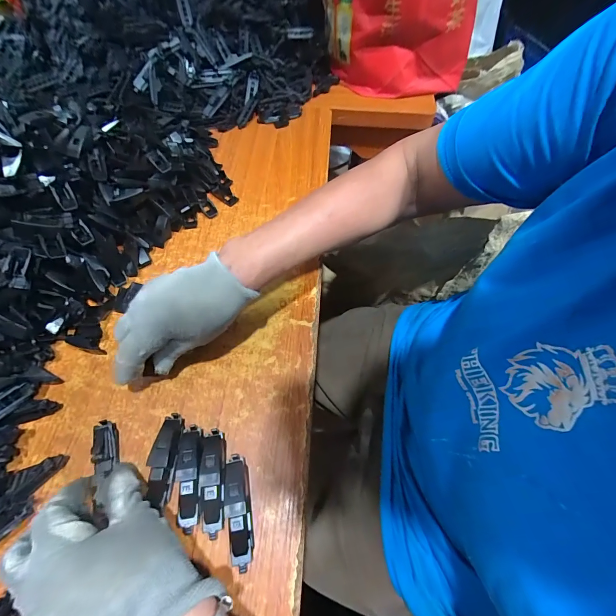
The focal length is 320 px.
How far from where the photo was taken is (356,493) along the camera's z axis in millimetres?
366

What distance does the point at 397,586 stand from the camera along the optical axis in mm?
333

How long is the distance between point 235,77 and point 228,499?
2.080ft

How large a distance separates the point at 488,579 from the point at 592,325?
18.9 cm

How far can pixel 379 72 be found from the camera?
59.2cm

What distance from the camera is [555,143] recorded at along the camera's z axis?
21.8 cm

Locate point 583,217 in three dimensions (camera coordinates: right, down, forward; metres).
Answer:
(0.176, -0.058, 0.201)

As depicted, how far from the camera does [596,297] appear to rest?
7.61 inches

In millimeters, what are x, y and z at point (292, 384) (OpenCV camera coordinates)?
(-16, 79, 329)

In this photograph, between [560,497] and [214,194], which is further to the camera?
[214,194]

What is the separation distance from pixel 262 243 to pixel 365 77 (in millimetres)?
520

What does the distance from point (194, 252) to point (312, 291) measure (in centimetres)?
16.3

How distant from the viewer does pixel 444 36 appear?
1.814 ft

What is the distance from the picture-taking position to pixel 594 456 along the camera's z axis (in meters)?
0.185

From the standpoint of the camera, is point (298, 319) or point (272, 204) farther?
point (272, 204)

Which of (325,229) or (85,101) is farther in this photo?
(85,101)

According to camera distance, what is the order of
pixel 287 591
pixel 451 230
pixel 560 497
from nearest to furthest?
pixel 560 497, pixel 287 591, pixel 451 230

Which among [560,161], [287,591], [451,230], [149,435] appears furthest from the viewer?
[451,230]

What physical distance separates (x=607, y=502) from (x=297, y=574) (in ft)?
0.708

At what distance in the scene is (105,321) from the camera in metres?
0.360

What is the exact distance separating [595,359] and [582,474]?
2.68 inches

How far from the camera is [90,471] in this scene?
11.40 inches

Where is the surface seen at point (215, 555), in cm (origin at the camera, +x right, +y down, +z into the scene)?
(-7.5, 20.0, 26.0)
